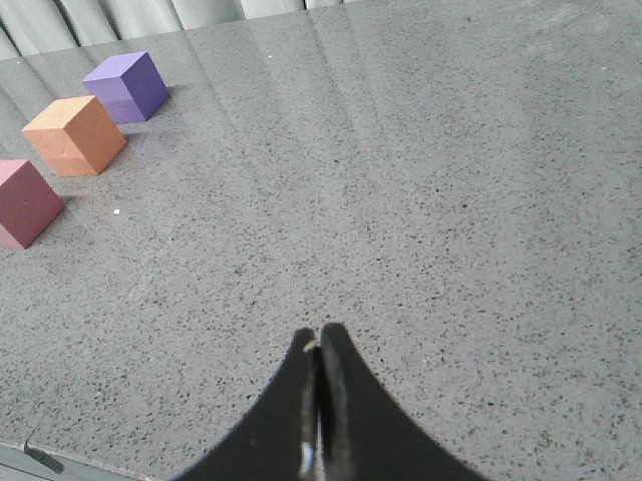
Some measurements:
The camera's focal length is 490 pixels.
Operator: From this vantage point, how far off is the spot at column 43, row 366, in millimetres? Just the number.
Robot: 349
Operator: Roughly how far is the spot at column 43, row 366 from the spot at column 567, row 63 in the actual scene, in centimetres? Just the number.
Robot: 48.6
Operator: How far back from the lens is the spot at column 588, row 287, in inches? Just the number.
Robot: 10.9
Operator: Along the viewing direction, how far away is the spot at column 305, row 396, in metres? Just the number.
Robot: 0.083
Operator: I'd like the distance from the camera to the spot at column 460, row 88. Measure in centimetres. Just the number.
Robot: 45.6
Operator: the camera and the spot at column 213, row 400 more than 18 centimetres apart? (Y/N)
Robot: Y.
